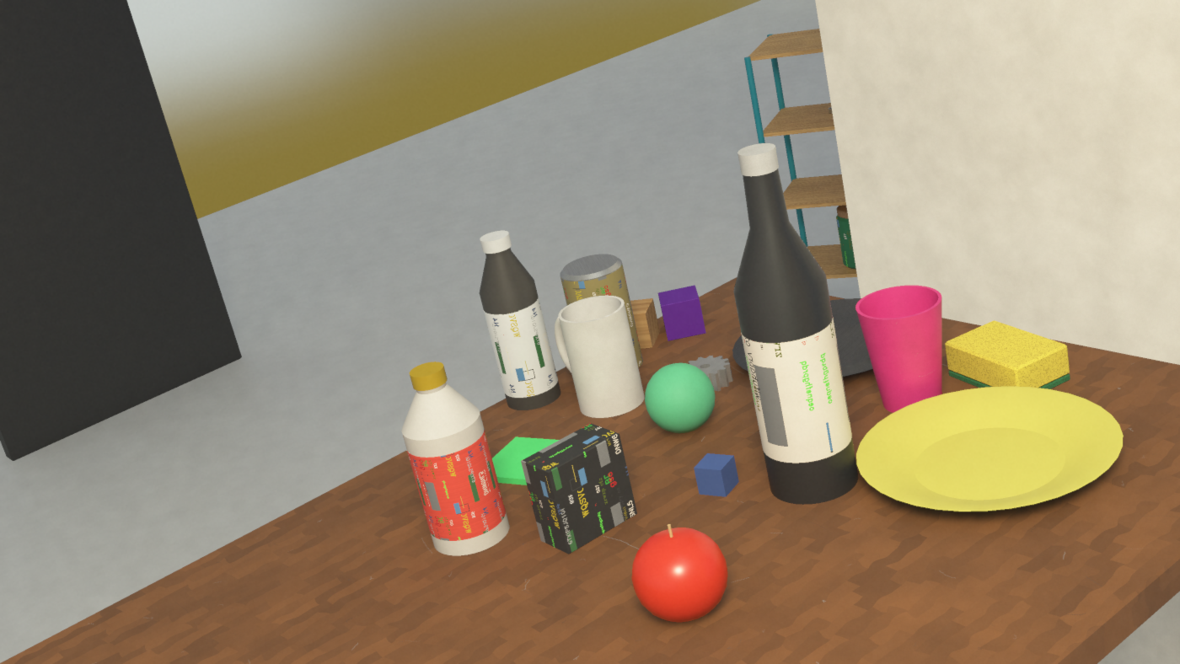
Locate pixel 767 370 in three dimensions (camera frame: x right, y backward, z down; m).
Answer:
(0.144, -1.225, 0.031)

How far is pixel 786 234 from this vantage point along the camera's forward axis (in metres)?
1.197

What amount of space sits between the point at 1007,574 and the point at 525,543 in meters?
0.412

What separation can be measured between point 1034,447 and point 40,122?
3.159m

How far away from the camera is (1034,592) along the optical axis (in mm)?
1082

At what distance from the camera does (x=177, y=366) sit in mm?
4152

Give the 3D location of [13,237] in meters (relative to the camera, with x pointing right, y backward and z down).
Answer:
(-1.462, -3.813, -0.240)

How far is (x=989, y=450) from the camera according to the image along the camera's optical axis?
1.275 meters

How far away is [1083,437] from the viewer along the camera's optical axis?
1.248 meters

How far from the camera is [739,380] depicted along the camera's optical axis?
1519mm

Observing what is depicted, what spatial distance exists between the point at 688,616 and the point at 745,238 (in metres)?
3.254

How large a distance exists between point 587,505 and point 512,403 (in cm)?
31.2

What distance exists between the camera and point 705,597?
3.646 feet

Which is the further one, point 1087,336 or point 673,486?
point 1087,336

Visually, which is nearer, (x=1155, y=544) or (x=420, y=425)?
(x=1155, y=544)

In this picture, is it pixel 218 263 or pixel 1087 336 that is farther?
pixel 218 263

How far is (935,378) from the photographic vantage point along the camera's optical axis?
136.4 centimetres
